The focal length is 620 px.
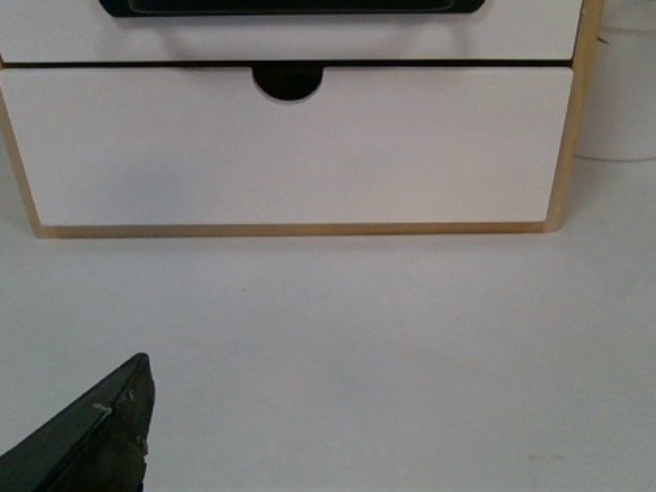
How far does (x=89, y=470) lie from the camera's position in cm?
8.0

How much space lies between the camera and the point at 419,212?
1.286 feet

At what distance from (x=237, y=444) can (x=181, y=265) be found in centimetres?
14.5

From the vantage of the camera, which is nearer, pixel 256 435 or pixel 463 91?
pixel 256 435

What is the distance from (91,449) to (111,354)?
25.8 centimetres

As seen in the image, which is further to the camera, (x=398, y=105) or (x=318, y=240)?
(x=318, y=240)

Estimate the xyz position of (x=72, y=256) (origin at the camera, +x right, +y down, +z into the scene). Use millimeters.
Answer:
(-163, 6, 399)

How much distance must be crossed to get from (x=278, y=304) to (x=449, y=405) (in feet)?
0.374

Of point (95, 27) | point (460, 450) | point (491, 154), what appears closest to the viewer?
point (460, 450)

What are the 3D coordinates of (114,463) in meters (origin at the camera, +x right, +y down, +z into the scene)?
(-0.029, 0.030, 0.087)

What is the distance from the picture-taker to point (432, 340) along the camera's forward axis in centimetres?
32.6

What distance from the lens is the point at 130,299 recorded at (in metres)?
0.360

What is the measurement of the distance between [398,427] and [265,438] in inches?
2.32

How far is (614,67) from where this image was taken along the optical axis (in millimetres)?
450

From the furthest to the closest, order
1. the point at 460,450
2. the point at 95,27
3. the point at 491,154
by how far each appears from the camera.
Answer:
the point at 491,154 → the point at 95,27 → the point at 460,450

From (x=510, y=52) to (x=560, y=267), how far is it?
0.134 meters

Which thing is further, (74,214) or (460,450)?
(74,214)

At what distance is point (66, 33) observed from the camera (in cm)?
33.2

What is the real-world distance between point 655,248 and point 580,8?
0.545ft

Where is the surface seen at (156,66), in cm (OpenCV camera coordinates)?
(-9.5, -10.0, 34.2)

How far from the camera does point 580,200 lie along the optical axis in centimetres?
45.1

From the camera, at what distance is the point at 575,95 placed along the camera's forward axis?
354 millimetres

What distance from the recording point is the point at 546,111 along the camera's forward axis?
353mm
